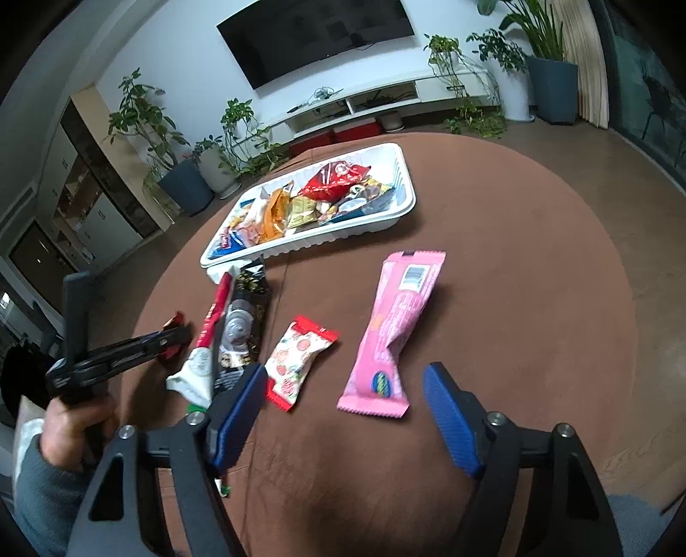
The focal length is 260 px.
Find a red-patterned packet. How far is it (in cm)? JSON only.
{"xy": [289, 364], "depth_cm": 19.1}
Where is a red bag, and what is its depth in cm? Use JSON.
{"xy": [332, 182], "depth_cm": 27.7}
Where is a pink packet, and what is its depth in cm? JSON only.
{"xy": [375, 391], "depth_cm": 15.3}
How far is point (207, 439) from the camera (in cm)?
6.5
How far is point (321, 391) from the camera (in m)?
0.18
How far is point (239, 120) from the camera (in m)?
1.68
